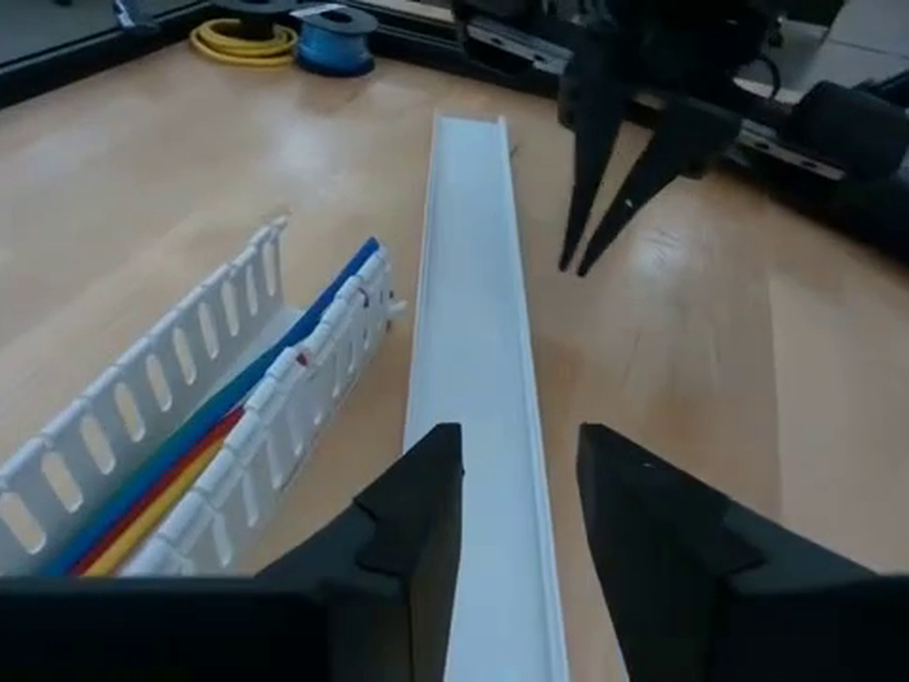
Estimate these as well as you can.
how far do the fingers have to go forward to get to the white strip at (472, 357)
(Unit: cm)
It's 15.3 centimeters.
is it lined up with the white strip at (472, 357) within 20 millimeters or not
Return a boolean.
False
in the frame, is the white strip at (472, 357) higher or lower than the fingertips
In the frame, the white strip at (472, 357) appears higher than the fingertips.
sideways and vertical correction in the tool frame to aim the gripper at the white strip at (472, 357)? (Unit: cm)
It's 0.9 centimeters to the left and 4.0 centimeters down.
